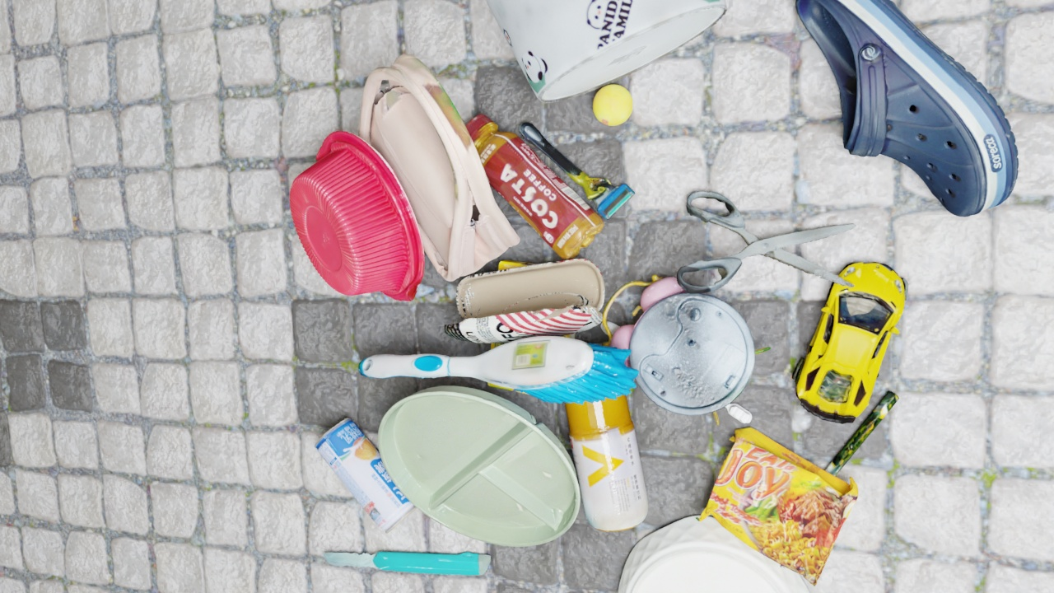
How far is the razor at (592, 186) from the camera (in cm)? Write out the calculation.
Edges: (526, 121), (617, 211)
True span parallel to the image plane ~ 13.3 cm
Span in the image = sqrt((617 - 526)**2 + (211 - 121)**2) = 128 px
Focal length ~ 760 px
Distance = focal length * true span / span in the image = 760 * 13.3 / 128 = 79.0 cm
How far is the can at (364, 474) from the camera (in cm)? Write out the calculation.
Edges: (330, 429), (401, 518)
True span parallel to the image plane ~ 13.5 cm
Span in the image = sqrt((401 - 330)**2 + (518 - 429)**2) = 114 px
Distance = focal length * true span / span in the image = 760 * 13.5 / 114 = 90.0 cm
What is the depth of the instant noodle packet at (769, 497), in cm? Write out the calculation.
Edges: (718, 474), (838, 536)
True span parallel to the image plane ~ 13.2 cm
Span in the image = sqrt((838 - 718)**2 + (536 - 474)**2) = 135 px
Distance = focal length * true span / span in the image = 760 * 13.2 / 135 = 74.3 cm
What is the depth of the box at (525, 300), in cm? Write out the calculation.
Edges: (445, 325), (602, 306)
True span parallel to the image plane ~ 15.9 cm
Span in the image = sqrt((602 - 445)**2 + (325 - 306)**2) = 158 px
Distance = focal length * true span / span in the image = 760 * 15.9 / 158 = 76.5 cm
